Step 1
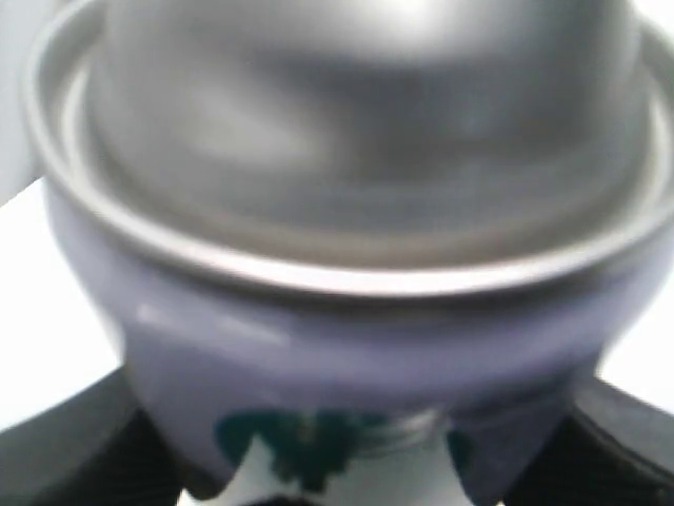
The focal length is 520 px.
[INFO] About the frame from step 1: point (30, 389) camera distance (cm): 46.1
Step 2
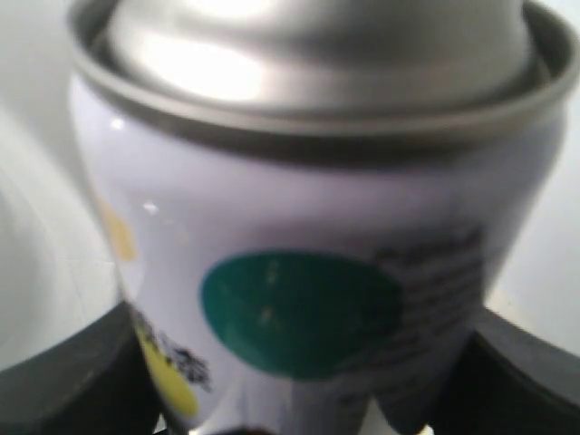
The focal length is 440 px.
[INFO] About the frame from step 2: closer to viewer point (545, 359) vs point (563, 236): point (545, 359)
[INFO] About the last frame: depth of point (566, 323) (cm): 18.7
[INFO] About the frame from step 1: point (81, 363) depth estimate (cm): 44.7
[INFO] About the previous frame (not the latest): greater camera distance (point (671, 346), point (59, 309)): point (59, 309)
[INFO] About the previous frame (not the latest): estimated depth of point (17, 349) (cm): 48.7
